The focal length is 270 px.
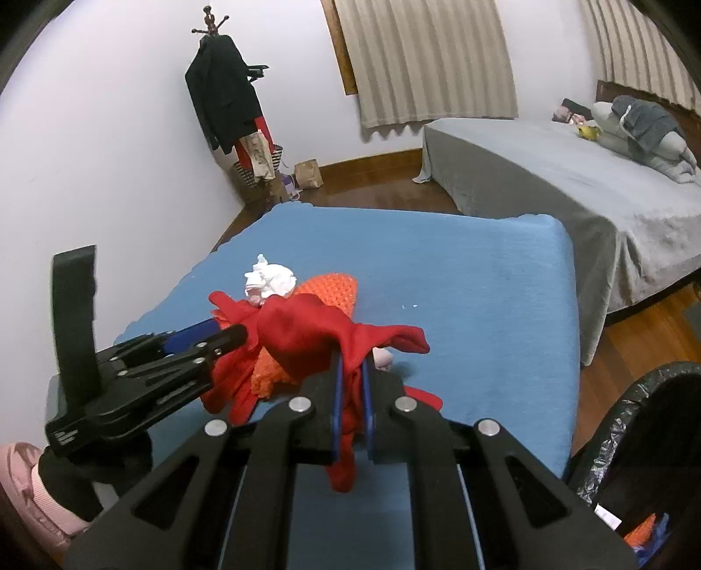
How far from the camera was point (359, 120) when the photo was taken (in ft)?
6.745

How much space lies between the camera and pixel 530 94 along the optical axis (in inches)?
67.49

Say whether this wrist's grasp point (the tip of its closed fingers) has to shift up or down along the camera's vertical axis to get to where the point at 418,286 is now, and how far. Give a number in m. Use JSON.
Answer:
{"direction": "up", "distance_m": 0.038}

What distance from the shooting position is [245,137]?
135.9cm

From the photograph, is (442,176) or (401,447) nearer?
(401,447)

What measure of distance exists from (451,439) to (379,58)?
250.4 cm

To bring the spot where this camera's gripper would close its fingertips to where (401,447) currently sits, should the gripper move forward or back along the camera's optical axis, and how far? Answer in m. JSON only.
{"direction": "back", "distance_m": 0.065}

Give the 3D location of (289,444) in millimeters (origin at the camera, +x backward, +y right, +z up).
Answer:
(-62, -17, -42)

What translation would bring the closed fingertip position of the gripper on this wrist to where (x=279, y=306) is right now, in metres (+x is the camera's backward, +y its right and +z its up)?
(-0.008, -0.039, 0.027)

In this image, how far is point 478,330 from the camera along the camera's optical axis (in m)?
0.224

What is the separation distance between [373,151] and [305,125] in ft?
2.225

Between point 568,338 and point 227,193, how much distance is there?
6.377ft

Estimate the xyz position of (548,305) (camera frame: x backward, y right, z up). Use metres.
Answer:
(-0.220, 0.201, -0.019)

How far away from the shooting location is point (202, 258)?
130.3 centimetres

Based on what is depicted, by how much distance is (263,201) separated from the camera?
1.734 meters

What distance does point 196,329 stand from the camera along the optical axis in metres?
0.205

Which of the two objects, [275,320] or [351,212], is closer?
[275,320]

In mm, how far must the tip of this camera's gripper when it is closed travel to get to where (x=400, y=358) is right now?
105

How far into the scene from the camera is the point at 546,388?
6.33 inches

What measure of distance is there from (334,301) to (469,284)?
145mm

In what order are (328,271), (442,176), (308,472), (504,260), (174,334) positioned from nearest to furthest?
(308,472), (174,334), (504,260), (328,271), (442,176)

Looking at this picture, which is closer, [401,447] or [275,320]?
[401,447]

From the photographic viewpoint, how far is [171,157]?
3.412 ft

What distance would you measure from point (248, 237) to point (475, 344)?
18.31 inches

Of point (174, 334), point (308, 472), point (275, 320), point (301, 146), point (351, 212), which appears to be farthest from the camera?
point (301, 146)

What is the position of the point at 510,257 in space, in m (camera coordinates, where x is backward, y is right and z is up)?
(-0.290, 0.196, 0.037)

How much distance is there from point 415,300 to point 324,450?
0.224m
